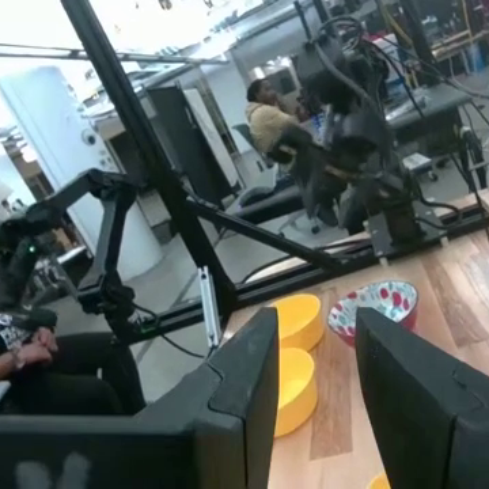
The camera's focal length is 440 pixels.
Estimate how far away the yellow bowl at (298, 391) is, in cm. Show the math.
Physical size: about 9.4 cm
Edge pixels: (295, 428), (300, 349)
Apparent size = sqrt((300 - 295)^2 + (428 - 349)^2) = 79 px
Distance = focal length * physical size / apparent size = 440 * 9.4 / 79 = 52.4 cm
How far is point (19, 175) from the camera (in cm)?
443.5
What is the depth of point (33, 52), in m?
3.799
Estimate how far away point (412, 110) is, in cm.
117.0
